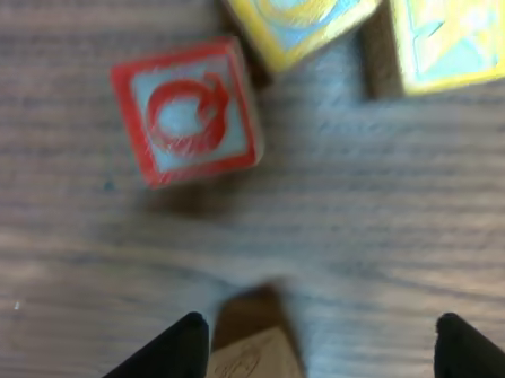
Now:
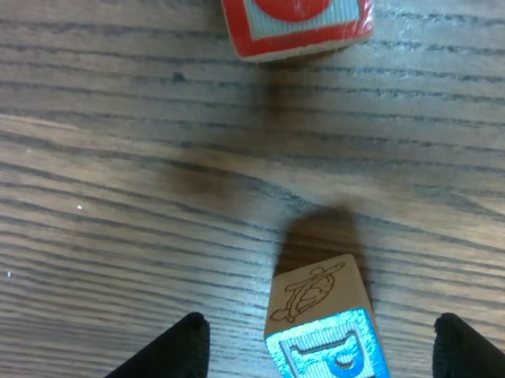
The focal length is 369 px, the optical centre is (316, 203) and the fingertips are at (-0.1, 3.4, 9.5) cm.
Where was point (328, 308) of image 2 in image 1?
out of view
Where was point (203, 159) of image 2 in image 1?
[136, 255]
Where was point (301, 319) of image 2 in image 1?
out of view
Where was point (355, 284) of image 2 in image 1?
[278, 358]
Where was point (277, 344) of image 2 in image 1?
out of view
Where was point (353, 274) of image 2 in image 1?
[277, 348]
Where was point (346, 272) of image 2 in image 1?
[271, 346]
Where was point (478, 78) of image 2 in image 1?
[369, 172]
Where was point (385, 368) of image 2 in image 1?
out of view
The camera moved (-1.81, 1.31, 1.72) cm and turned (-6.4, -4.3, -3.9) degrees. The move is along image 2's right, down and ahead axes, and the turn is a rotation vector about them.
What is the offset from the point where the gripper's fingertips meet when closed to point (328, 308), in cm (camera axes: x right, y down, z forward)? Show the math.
In image 1: out of view, so can't triangulate
Depth ≈ 10.2 cm
Right of the camera = (x − centre x) × depth ÷ focal length = (328 − 316) × 10.2 ÷ 369 = 0.3 cm
Down from the camera = (y − centre y) × depth ÷ focal length = (308 − 203) × 10.2 ÷ 369 = 2.9 cm
From the fingertips = (right, down, depth) − fingertips = (0.3, 2.9, 10.2) − (-0.1, 3.4, 9.5) = (0.4, -0.5, 0.7) cm
Between the fingers? maybe
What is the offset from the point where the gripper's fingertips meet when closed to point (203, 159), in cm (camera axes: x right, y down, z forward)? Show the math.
In image 1: (136, 255)
Lens distortion: small
Without the rotation = (136, 255) rotated by (6.4, 4.3, 3.9) degrees = (169, 202)
Parallax in y = 202 − 159 = 43 px
Pixels from centre = 202 − 203 = -1 px
Depth = (focal length × move down − pixels from centre × move ahead) ÷ parallax = (369 × 1.31 − (-1) × 1.72) ÷ 43 = (483.39 − (-1.72)) ÷ 43 = 485.11 ÷ 43 = 11.3 cm
Right of the camera = (x − centre x) × depth ÷ focal length = (203 − 316) × 11.3 ÷ 369 = -3.5 cm
Down from the camera = (y − centre y) × depth ÷ focal length = (159 − 203) × 11.3 ÷ 369 = -1.3 cm
From the fingertips = (right, down, depth) − fingertips = (-3.5, -1.3, 11.3) − (-0.1, 3.4, 9.5) = (-3.4, -4.7, 1.8) cm
Between the fingers? no
